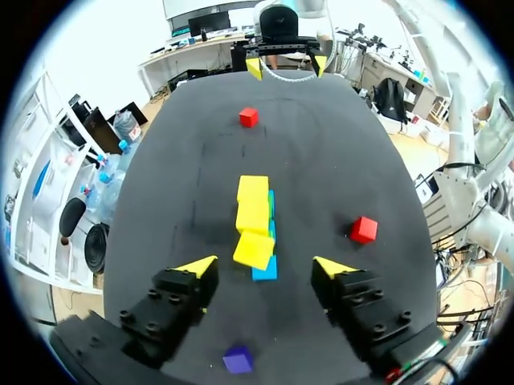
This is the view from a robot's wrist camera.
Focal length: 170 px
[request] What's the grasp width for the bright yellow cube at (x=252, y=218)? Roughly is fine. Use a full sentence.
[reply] The breadth of the bright yellow cube at (x=252, y=218) is about 32 millimetres.
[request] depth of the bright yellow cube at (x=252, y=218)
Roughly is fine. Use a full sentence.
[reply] The picture puts the bright yellow cube at (x=252, y=218) at a depth of 164 millimetres.
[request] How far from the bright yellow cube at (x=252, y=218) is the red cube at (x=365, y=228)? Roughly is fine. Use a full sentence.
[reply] The Euclidean distance from the red cube at (x=365, y=228) to the bright yellow cube at (x=252, y=218) measures 168 millimetres.
